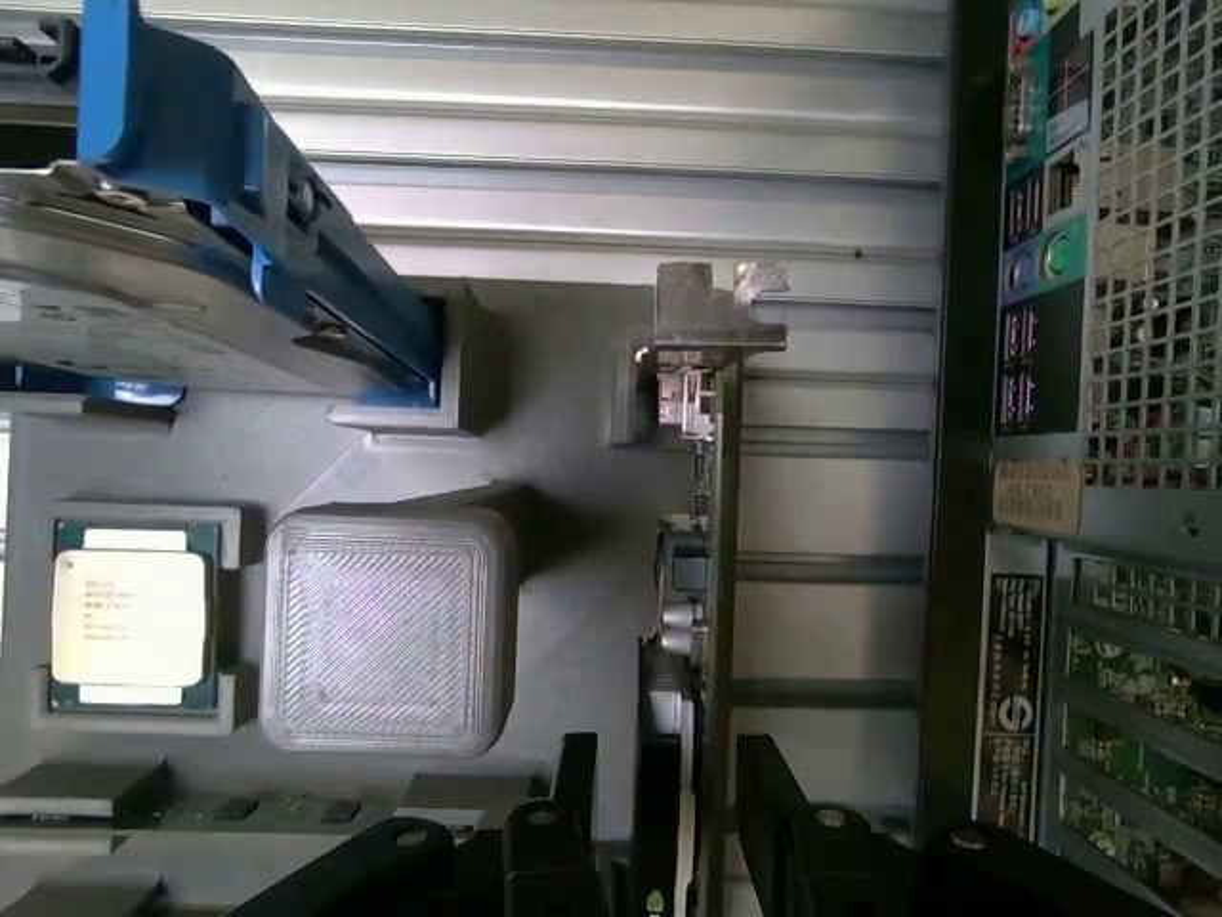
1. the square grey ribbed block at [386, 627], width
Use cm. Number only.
2.9
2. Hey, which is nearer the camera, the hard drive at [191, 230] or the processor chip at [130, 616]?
hard drive
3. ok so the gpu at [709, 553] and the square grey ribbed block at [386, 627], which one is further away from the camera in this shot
gpu
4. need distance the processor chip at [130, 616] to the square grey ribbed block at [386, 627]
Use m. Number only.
0.167
